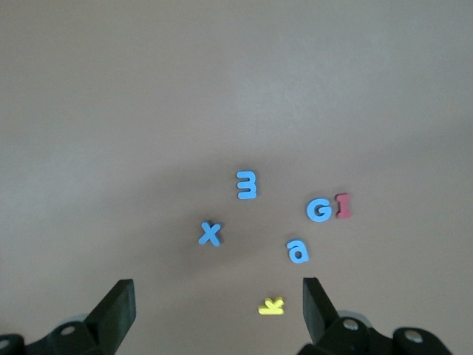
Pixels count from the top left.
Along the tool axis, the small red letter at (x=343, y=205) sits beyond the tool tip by 22 cm.
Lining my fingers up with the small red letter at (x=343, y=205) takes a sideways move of 15 cm to the right.
